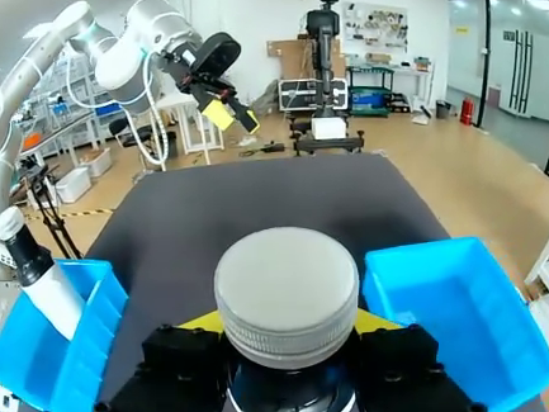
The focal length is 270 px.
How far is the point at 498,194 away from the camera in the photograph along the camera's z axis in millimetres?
1728

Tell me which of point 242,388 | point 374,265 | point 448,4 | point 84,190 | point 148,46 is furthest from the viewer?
point 448,4

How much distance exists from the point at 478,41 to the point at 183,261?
4.873 meters

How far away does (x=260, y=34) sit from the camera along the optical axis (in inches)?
138.51

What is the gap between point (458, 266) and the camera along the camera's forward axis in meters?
0.302

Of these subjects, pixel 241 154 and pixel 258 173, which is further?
pixel 241 154

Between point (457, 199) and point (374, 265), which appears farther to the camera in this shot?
point (457, 199)

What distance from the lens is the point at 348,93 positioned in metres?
3.574

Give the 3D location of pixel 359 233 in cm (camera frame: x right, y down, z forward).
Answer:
(14.1, 4.6, 43.0)

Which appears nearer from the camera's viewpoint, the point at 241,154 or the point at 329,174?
the point at 329,174

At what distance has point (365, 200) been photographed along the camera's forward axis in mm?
507

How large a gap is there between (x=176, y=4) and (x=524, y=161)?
5.431 metres

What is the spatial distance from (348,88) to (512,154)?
8.272ft

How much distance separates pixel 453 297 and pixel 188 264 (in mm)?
393

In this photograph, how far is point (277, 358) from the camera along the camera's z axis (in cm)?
6.9

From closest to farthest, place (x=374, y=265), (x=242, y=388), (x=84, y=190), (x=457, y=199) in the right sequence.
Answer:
(x=242, y=388), (x=374, y=265), (x=457, y=199), (x=84, y=190)

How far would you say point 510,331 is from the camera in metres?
0.190

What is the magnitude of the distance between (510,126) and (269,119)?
354.7cm

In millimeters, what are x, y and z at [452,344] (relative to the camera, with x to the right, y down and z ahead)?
(204, 164, 233)

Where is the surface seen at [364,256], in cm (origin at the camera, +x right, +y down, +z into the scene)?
(13.5, 7.7, 38.4)

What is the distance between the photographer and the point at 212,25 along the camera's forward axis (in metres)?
3.405

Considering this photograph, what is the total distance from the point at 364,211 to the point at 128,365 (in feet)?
1.507

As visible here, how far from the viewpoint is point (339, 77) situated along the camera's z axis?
3.243 meters
